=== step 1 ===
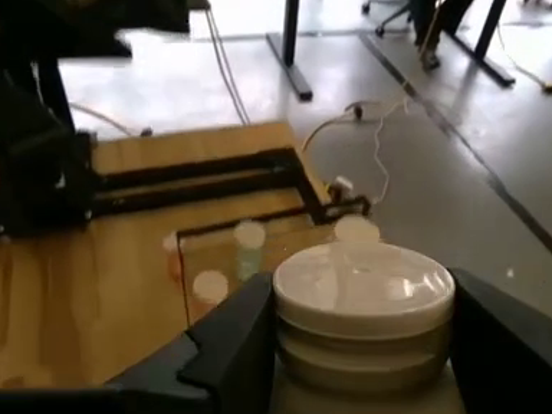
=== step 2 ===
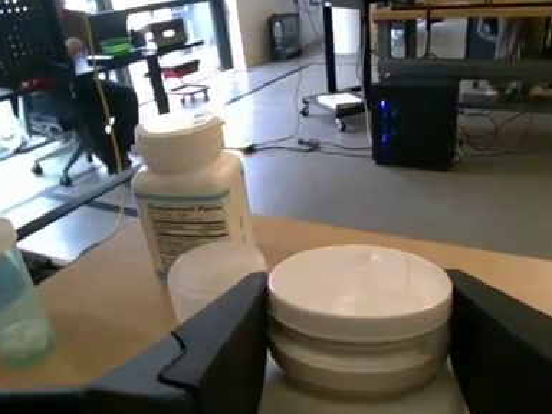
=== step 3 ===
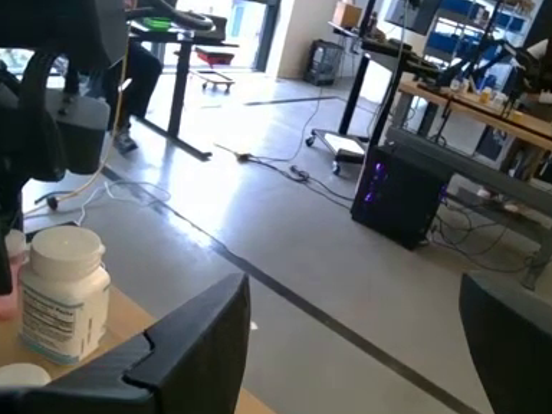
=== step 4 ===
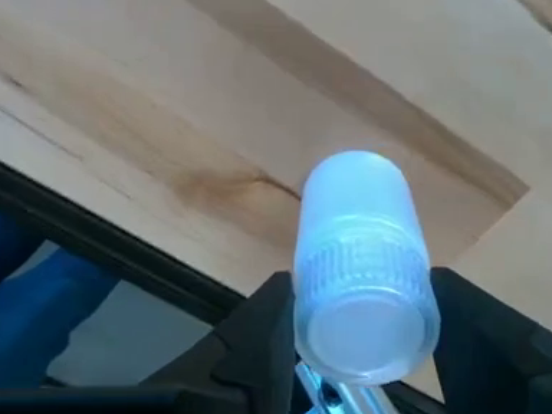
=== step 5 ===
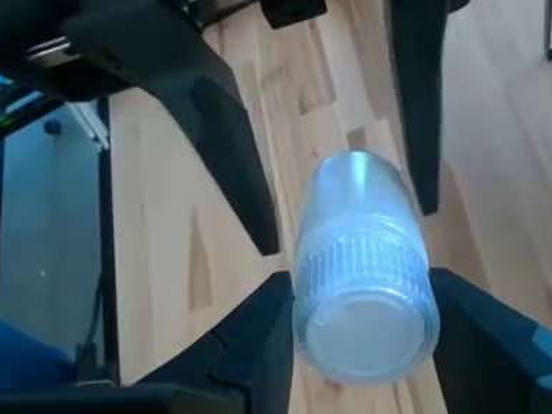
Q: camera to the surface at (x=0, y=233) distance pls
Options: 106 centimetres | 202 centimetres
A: 202 centimetres
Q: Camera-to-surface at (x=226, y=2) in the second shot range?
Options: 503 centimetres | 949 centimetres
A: 503 centimetres
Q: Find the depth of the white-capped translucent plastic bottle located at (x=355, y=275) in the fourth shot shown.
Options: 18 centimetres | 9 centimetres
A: 9 centimetres
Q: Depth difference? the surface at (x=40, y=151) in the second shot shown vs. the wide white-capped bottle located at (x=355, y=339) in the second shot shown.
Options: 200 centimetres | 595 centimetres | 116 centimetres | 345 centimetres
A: 345 centimetres
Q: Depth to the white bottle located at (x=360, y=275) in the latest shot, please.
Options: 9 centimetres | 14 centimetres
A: 9 centimetres
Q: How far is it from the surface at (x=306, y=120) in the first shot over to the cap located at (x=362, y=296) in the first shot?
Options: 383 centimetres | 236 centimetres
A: 236 centimetres
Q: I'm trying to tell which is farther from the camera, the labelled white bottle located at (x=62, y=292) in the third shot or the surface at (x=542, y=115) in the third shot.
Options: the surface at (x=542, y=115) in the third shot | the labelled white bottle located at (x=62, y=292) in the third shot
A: the surface at (x=542, y=115) in the third shot
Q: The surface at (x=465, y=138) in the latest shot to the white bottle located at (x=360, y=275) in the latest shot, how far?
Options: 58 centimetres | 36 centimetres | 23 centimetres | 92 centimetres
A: 36 centimetres
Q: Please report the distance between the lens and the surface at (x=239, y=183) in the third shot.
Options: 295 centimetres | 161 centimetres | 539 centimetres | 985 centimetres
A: 295 centimetres
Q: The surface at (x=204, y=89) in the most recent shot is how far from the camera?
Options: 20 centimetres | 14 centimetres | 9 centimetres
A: 14 centimetres
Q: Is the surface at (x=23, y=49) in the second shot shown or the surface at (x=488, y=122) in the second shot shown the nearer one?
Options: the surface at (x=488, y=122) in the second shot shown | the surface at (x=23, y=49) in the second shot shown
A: the surface at (x=23, y=49) in the second shot shown
